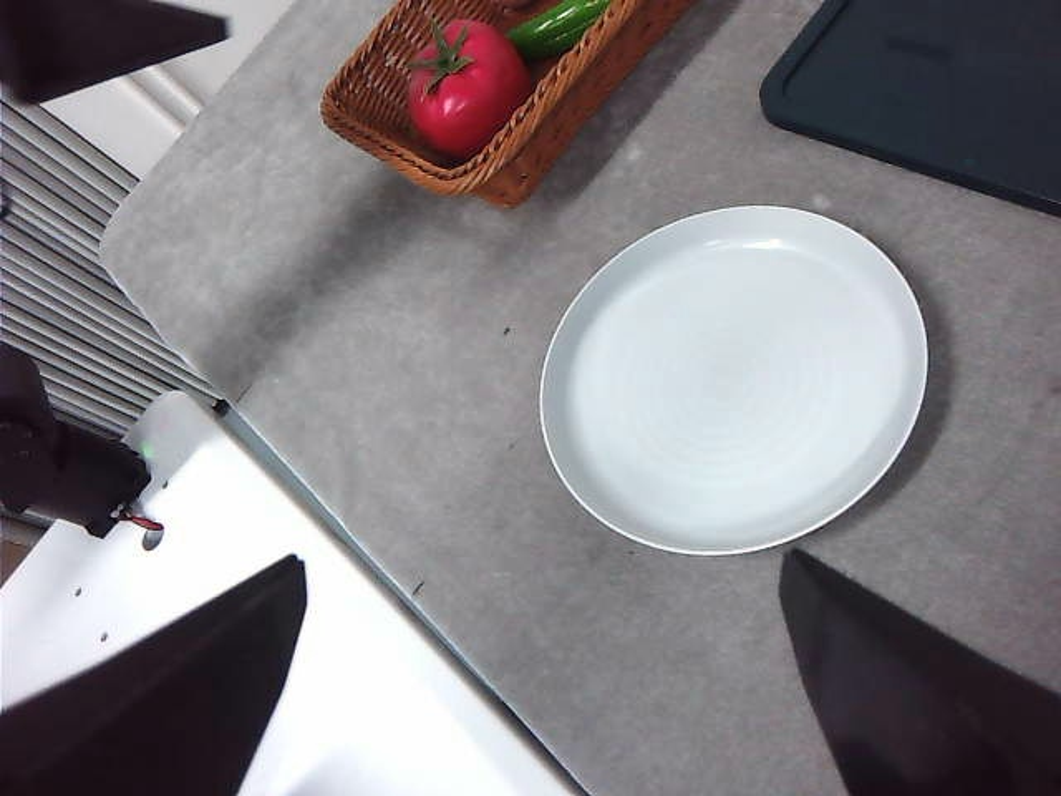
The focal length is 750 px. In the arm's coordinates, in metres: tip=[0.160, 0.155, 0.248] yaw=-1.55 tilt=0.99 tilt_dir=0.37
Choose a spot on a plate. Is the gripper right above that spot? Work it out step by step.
Plate: pixel (735, 372)
Going straight down, the gripper lands at: (805, 734)
Offset right in the picture ≈ -0.005 m
Offset up in the picture ≈ 0.163 m
Picture right, in the arm's axes = (cos(yaw), sin(yaw)) = (cos(-1.55), sin(-1.55)) = (0.021, -1.000)
Picture up, in the arm's axes = (-sin(yaw), cos(yaw)) = (1.000, 0.021)
Move = offset right × picture right + offset up × picture up = -0.005 × (0.021, -1.000) + 0.163 × (1.000, 0.021) = (0.163, 0.008) m
Target = tip + move = (0.160, 0.155) + (0.163, 0.008) = (0.323, 0.163) m
Distance to move = √(0.163² + 0.008²) = 0.163 m
Lined up (within 0.02 m)? 0.163 ≥ 0.02, so no
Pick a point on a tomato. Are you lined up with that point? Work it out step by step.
Tomato: pixel (469, 82)
Going straight down, the gripper lands at: (805, 734)
Offset right in the picture ≈ -0.126 m
Offset up in the picture ≈ 0.368 m
Picture right, in the arm's axes = (cos(yaw), sin(yaw)) = (cos(-1.55), sin(-1.55)) = (0.021, -1.000)
Picture up, in the arm's axes = (-sin(yaw), cos(yaw)) = (1.000, 0.021)
Move = offset right × picture right + offset up × picture up = -0.126 × (0.021, -1.000) + 0.368 × (1.000, 0.021) = (0.365, 0.134) m
Target = tip + move = (0.160, 0.155) + (0.365, 0.134) = (0.525, 0.289) m
Distance to move = √(0.365² + 0.134²) = 0.389 m
Lined up (within 0.02 m)? 0.389 ≥ 0.02, so no
